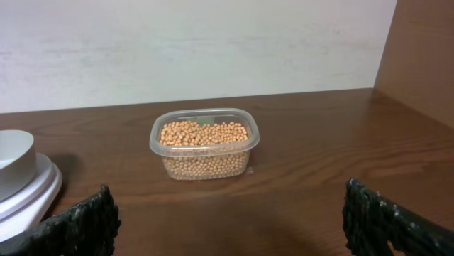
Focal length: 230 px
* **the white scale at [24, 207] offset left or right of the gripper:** Left by 0.245 meters.
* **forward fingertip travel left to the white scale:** 0.139 meters.
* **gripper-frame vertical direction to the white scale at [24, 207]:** Down.
